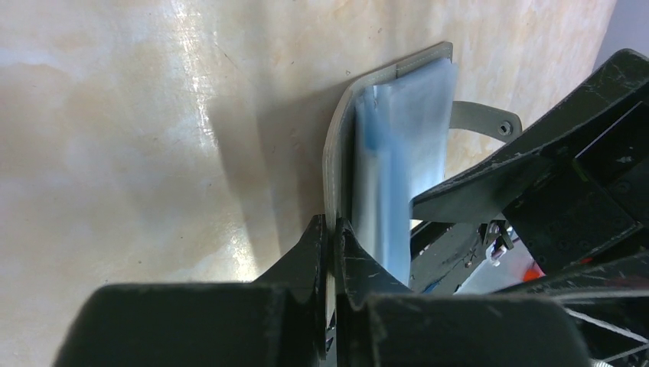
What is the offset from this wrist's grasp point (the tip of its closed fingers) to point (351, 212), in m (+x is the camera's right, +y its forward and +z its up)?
(0.011, 0.021, 0.005)

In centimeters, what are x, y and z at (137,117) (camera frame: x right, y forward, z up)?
(-6.0, 10.2, 2.1)

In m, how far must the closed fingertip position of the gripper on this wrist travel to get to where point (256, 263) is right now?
0.042

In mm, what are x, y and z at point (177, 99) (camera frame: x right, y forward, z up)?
(-51, 109, 28)

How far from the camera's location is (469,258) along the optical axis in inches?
15.29

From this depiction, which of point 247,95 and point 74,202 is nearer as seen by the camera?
point 74,202

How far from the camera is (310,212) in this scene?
17.5 cm

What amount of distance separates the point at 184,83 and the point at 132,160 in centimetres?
3.0

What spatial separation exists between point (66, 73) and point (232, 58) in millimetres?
49

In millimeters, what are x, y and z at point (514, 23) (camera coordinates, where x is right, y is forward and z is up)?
(151, 267, 131)

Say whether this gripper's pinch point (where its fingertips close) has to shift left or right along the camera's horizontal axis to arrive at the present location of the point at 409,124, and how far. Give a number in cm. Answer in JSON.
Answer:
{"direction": "right", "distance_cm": 4.4}

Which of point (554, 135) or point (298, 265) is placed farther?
point (554, 135)

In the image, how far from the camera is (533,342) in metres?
0.030

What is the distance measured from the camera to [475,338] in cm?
3.0

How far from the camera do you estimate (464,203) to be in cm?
16.8

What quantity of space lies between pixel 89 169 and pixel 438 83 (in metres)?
0.177

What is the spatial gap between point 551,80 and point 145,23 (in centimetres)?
44.6

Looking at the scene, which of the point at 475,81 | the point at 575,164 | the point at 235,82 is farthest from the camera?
the point at 475,81

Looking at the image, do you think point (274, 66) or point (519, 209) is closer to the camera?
point (274, 66)

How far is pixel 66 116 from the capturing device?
0.297 feet

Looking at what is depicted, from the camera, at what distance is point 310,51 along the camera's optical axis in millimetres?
139

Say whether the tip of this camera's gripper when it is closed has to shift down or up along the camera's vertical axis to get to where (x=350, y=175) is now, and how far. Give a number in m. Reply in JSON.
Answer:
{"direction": "up", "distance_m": 0.023}

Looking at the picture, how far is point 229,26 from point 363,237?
0.355ft

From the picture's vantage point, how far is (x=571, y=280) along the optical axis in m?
0.119

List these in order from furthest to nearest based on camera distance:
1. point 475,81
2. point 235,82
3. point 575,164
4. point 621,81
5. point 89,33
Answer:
point 475,81 > point 575,164 > point 621,81 > point 235,82 > point 89,33

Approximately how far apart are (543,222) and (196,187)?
0.175 meters

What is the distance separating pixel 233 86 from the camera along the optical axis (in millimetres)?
121
